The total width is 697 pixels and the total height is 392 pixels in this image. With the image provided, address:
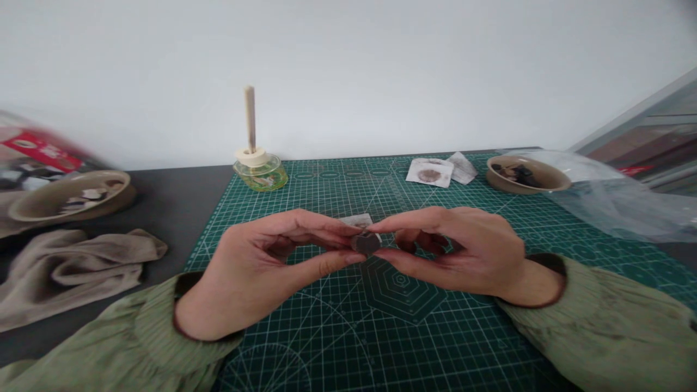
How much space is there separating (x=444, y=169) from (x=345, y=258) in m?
0.289

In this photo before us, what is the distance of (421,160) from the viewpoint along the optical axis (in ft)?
1.094

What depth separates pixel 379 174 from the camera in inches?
12.97

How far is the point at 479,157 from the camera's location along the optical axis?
14.83 inches

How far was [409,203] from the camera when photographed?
0.901ft

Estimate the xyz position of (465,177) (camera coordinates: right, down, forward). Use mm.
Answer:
(218, -47, 308)

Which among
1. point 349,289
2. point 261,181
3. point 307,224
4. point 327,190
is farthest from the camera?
point 327,190

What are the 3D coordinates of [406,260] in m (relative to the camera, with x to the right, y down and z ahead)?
(0.044, 0.060, 0.122)

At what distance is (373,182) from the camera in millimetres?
312

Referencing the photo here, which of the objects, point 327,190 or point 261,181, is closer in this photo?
point 261,181

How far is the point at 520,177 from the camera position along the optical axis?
0.302 m

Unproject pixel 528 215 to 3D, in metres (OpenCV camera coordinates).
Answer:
(0.277, 0.038, 0.257)

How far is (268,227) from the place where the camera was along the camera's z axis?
4.82 inches

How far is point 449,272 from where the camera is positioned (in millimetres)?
124

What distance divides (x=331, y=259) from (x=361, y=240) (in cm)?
2.9

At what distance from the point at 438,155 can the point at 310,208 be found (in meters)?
0.325

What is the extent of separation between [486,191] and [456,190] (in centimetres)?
5.3

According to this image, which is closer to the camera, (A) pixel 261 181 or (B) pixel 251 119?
(B) pixel 251 119

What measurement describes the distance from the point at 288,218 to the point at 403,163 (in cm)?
30.5

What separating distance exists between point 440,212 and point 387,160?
284mm

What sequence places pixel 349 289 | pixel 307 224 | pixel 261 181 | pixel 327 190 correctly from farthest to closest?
1. pixel 327 190
2. pixel 261 181
3. pixel 349 289
4. pixel 307 224

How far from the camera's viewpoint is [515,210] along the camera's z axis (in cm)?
26.4
